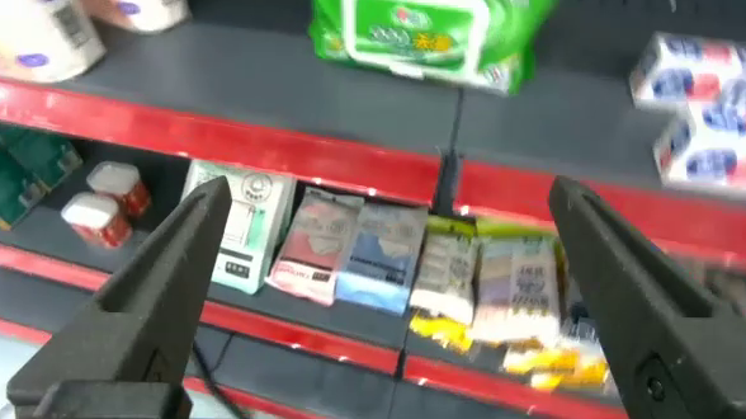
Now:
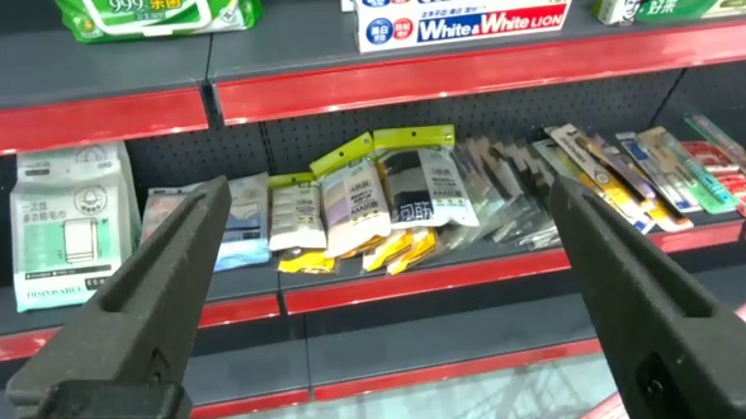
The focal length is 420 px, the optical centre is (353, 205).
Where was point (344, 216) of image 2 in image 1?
[502, 298]
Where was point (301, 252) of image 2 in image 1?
[438, 316]
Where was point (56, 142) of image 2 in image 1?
[267, 166]
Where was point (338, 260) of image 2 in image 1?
[477, 345]
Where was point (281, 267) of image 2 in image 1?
[412, 324]
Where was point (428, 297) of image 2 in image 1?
hidden
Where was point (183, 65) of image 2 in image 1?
[423, 119]
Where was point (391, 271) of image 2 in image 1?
[535, 383]
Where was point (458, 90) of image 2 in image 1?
out of view
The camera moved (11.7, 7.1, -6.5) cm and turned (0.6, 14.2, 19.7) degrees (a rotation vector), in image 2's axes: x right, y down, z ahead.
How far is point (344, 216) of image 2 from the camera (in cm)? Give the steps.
Same point in image 1: (502, 298)
Lens distortion: small
With the camera's turn undone = (502, 298) rotated by (-0.6, -14.2, -19.7) degrees = (416, 261)
Parallax in x = 416 - 344 = 72 px
Pixels from centre = 416 - 353 = 63 px
Depth = (focal length · move right - pixels from centre · move ahead) / parallax = (420 · 11.7 - 63 · (-6.5)) / 72 = (4914 - (-409.5)) / 72 = 5323.5 / 72 = 73.9 cm
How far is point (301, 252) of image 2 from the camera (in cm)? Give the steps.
Same point in image 1: (438, 316)
Lens distortion: small
With the camera's turn undone = (438, 316) rotated by (-0.6, -14.2, -19.7) degrees = (367, 301)
Parallax in x = 367 - 301 = 66 px
Pixels from centre = 367 - 353 = 14 px
Depth = (focal length · move right - pixels from centre · move ahead) / parallax = (420 · 11.7 - 14 · (-6.5)) / 66 = (4914 - (-91)) / 66 = 5005 / 66 = 75.8 cm
